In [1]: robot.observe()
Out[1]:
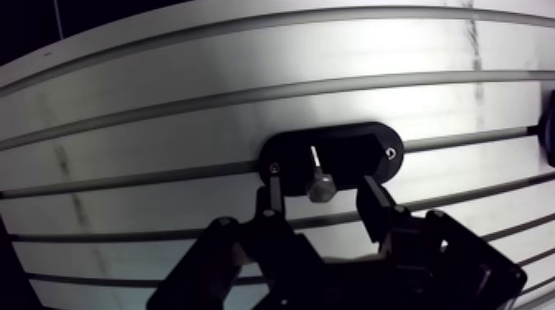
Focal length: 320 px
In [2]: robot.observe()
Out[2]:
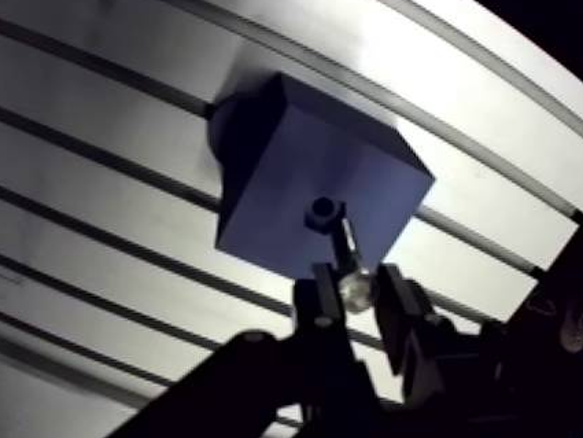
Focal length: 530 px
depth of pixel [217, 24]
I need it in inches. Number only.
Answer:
10.2
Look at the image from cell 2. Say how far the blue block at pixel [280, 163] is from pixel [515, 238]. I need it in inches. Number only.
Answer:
7.5
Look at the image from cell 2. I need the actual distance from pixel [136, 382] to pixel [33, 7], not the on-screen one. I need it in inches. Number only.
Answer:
10.6
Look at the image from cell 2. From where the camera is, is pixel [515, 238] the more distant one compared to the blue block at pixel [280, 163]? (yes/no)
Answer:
yes
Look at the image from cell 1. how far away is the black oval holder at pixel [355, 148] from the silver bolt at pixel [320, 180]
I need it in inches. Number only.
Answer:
2.0
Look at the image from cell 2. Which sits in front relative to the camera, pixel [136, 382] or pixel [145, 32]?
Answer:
pixel [145, 32]
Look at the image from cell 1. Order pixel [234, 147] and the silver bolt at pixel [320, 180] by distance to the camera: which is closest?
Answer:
silver bolt at pixel [320, 180]
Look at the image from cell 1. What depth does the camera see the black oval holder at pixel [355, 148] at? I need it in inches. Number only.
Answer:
8.2
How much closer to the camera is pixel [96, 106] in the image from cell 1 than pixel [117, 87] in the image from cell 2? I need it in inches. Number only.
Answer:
2.0
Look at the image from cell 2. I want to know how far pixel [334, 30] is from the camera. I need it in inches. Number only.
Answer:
10.3
